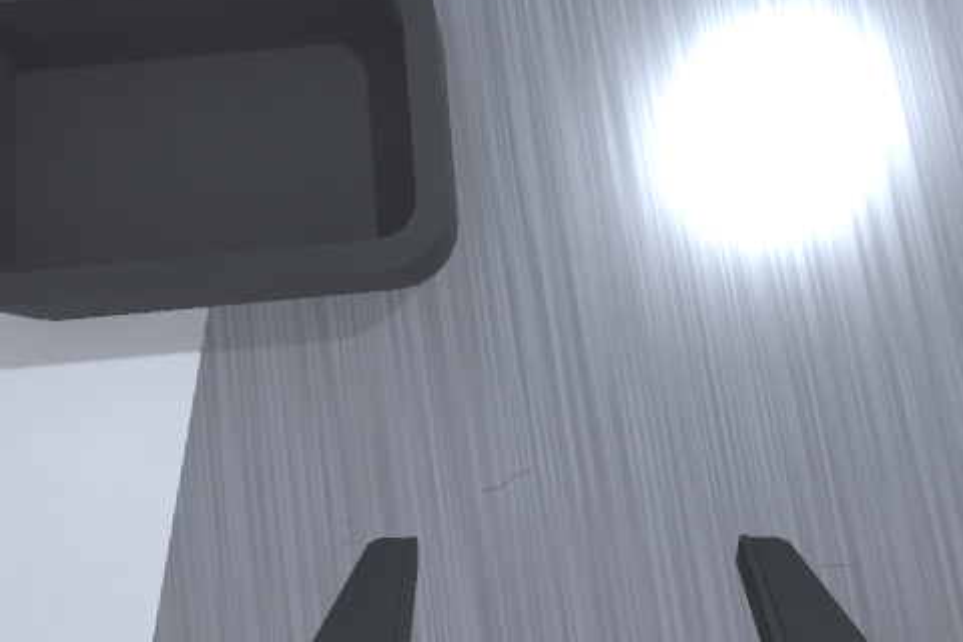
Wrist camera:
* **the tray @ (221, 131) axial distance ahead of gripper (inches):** 5.6
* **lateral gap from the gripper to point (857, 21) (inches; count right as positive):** 3.4
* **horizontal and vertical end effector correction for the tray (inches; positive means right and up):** (-3.2, 0.3)
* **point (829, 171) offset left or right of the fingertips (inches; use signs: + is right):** 3.0
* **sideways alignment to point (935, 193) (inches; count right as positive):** 4.0
